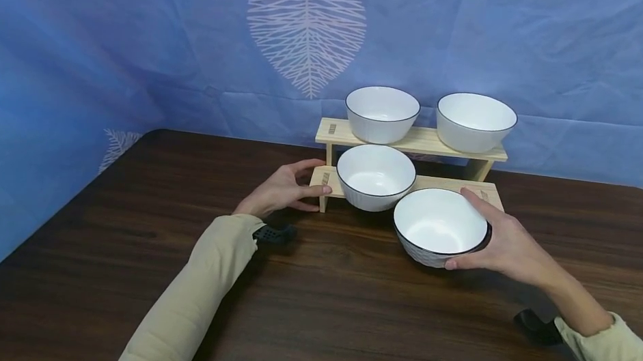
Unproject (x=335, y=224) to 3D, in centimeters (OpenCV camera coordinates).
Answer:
(2.2, 7.6, 52.2)

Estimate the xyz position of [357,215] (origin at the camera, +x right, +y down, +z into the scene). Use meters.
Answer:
(0.059, 0.062, 0.534)

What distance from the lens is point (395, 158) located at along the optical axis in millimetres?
472

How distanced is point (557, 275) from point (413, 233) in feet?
0.567

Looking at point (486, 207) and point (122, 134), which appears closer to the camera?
point (486, 207)

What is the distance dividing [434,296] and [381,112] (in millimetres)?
307

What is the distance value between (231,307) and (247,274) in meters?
0.047

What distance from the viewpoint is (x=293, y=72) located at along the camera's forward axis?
505 mm

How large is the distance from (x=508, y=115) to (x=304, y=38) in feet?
1.052

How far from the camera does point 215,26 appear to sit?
0.452 metres

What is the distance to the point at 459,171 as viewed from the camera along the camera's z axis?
23.22 inches

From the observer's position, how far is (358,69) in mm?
497

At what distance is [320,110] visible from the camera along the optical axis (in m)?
0.568

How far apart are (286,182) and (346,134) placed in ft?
0.423

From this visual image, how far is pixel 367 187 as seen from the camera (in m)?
0.486

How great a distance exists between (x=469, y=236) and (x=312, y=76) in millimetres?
352

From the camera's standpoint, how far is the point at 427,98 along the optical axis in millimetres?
516

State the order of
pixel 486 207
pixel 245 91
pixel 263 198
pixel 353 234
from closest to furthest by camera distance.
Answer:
pixel 486 207
pixel 263 198
pixel 353 234
pixel 245 91

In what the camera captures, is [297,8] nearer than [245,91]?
Yes

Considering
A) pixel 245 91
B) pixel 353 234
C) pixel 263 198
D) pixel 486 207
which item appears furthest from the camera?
pixel 245 91

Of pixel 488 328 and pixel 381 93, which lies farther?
pixel 381 93

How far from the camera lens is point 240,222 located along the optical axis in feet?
1.380

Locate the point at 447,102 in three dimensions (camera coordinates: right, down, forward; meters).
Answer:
(0.190, -0.129, 0.471)
